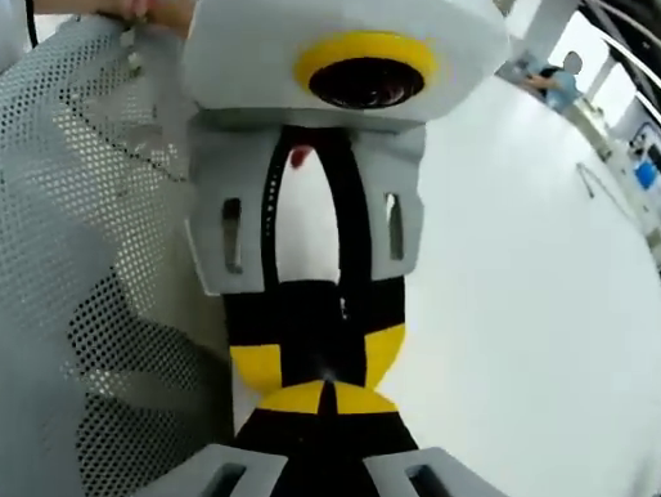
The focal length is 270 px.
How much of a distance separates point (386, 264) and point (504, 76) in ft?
8.42

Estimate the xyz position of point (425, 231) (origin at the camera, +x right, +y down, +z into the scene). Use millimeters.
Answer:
(73, -13, 202)

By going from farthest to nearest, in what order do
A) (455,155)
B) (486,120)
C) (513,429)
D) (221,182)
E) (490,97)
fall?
(490,97) > (486,120) > (455,155) > (513,429) > (221,182)

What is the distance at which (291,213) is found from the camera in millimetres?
186

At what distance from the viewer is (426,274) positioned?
0.596 feet

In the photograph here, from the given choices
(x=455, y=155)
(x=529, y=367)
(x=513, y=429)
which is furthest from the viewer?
(x=455, y=155)

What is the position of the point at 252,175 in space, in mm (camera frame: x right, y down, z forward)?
(-24, -23, 80)

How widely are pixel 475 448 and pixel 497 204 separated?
8.90 inches

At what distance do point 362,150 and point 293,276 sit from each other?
0.10 metres

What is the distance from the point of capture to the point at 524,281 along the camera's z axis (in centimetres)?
19.9

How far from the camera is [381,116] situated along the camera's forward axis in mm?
73

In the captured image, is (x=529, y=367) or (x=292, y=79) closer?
(x=292, y=79)

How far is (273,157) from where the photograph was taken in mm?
82

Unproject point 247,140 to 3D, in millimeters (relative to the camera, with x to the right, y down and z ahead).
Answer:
(-25, -33, 75)

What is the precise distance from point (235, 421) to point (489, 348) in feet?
0.56

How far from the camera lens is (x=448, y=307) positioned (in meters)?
0.17

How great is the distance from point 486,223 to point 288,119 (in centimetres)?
21.8

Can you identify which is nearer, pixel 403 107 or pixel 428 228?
pixel 403 107

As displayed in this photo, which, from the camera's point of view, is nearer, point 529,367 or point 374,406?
point 374,406

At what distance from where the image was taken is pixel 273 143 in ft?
0.26

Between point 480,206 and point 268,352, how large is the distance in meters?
0.23

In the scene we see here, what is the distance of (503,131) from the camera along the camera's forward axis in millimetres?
349

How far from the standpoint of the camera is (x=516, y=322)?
0.18 metres
